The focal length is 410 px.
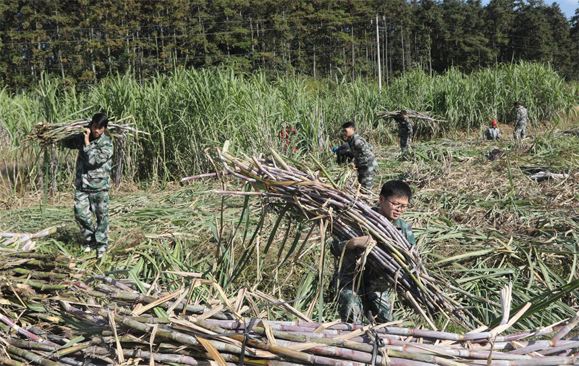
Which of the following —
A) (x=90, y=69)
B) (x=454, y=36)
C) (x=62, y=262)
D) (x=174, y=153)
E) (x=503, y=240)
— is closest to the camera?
(x=62, y=262)

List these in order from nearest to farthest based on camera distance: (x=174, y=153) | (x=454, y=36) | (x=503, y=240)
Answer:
(x=503, y=240) < (x=174, y=153) < (x=454, y=36)

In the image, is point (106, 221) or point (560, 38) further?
point (560, 38)

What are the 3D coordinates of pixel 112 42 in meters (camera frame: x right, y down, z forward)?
(-10.82, -8.59, 24.86)

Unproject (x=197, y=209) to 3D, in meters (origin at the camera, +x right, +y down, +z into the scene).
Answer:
(-1.10, 0.32, 4.87)

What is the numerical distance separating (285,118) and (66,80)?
65.8 feet

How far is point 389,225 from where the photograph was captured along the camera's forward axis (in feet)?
6.59

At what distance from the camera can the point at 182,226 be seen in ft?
14.2

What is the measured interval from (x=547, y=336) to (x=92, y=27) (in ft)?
103

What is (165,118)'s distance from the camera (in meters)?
6.68

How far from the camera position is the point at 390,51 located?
148 feet

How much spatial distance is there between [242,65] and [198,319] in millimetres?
28165

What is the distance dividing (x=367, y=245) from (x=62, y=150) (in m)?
4.96

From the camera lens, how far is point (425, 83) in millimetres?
11844

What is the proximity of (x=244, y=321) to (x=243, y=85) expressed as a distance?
607 cm

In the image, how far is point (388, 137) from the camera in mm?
10266

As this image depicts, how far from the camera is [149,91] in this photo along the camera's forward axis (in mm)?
7102

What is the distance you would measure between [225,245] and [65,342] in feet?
6.63

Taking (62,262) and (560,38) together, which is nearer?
(62,262)

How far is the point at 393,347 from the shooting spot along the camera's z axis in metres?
1.55

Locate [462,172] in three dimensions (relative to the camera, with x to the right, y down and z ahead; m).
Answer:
(2.56, -0.15, 6.04)

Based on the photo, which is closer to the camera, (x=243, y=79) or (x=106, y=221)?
(x=106, y=221)

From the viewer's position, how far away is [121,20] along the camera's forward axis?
29203 millimetres
